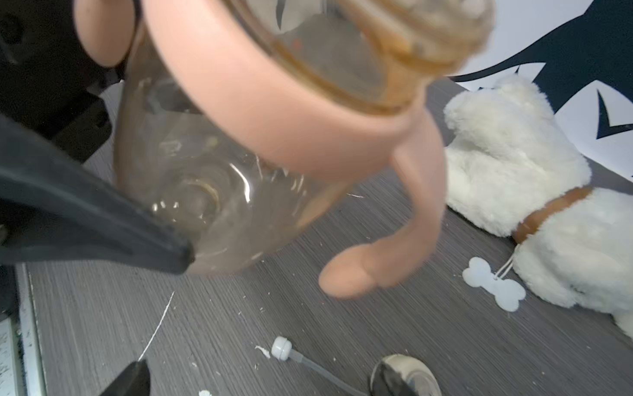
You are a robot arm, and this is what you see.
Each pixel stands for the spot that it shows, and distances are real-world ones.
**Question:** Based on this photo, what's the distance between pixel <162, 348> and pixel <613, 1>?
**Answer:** 66.8 cm.

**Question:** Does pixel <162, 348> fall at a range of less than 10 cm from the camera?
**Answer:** Nope.

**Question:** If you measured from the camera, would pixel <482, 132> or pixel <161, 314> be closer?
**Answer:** Pixel <161, 314>.

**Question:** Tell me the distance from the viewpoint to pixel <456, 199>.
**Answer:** 35.9 cm.

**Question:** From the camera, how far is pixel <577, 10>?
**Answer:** 48.2 cm.

